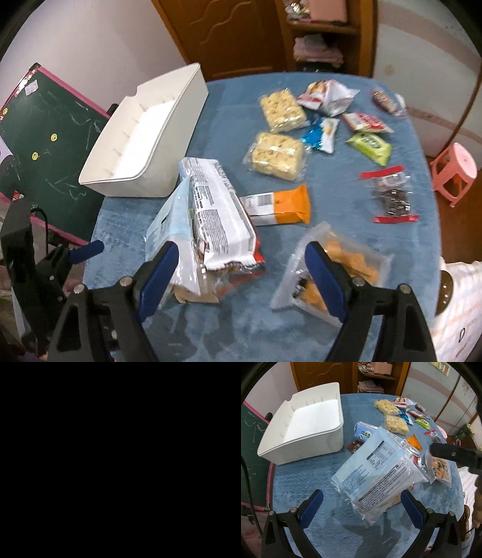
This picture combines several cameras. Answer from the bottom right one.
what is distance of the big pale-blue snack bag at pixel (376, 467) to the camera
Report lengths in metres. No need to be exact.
0.14 metres
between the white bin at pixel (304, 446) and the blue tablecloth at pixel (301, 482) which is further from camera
The blue tablecloth
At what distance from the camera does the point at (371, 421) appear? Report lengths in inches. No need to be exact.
11 inches
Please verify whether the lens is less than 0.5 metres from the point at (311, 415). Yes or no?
Yes
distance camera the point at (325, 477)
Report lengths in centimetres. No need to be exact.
20 centimetres
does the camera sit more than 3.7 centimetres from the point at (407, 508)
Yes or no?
Yes
